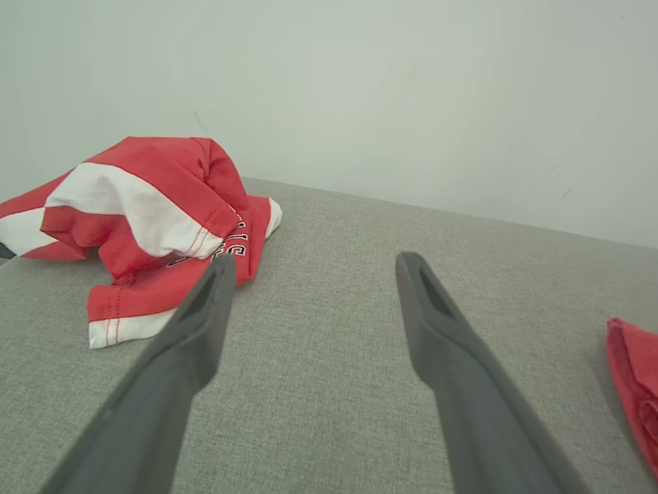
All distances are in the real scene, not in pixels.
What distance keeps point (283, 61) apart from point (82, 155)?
0.396 metres

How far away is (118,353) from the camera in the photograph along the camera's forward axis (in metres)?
0.233

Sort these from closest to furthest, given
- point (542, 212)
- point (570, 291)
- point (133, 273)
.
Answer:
point (133, 273), point (570, 291), point (542, 212)

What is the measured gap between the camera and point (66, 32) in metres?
0.594

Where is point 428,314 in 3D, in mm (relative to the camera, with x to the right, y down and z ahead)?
(22, 15, 88)

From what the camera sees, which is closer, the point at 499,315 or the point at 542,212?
the point at 499,315

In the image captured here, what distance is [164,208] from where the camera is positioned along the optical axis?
0.264 m

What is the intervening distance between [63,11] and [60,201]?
1.699 feet

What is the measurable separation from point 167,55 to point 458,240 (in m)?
0.508

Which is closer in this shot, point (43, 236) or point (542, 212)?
point (43, 236)

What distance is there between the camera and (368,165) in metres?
0.625

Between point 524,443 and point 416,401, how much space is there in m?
0.175

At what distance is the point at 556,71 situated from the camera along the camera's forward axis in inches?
21.27

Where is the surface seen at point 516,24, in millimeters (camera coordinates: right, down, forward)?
(244, -290, 524)

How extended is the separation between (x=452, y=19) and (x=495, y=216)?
0.291 m

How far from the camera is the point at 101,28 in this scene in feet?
1.922

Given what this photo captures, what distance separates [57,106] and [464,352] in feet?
2.598

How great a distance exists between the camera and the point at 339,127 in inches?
23.84

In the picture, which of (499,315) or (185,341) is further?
(499,315)

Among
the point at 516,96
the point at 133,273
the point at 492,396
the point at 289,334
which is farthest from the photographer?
the point at 516,96

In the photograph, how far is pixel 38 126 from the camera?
66.7 centimetres

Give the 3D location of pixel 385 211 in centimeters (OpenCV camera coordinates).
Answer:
(6.2, -3.8, 44.0)

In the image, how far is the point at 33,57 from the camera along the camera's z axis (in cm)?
61.6
